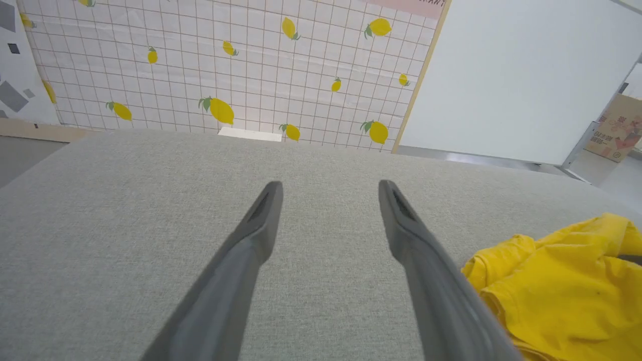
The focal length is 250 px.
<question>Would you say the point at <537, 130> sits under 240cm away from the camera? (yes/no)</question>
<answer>yes</answer>
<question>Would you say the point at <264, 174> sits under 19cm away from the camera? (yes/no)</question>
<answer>no</answer>
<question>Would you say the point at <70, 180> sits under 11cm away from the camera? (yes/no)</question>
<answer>no</answer>
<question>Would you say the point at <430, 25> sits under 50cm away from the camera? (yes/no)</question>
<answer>no</answer>
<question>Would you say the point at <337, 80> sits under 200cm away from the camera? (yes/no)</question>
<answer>yes</answer>
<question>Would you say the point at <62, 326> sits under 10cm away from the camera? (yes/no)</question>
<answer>no</answer>
